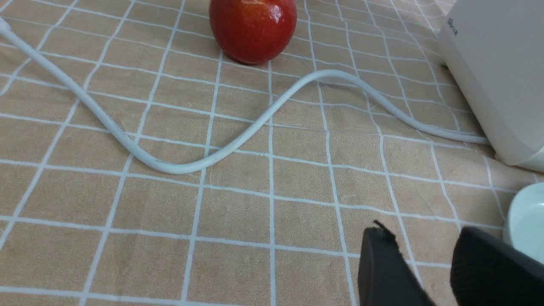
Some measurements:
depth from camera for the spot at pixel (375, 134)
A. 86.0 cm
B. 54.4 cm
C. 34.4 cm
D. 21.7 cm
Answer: C
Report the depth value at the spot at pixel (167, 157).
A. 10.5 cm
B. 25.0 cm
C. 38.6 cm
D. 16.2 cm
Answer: B
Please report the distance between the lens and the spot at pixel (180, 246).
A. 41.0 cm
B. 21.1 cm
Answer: B
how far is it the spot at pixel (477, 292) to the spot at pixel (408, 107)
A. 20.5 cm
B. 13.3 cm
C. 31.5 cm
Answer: C
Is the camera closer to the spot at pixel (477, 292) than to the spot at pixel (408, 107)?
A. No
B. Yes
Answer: B
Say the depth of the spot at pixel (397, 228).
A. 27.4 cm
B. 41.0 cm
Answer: A
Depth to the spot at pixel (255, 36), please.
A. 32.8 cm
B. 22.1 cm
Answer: A
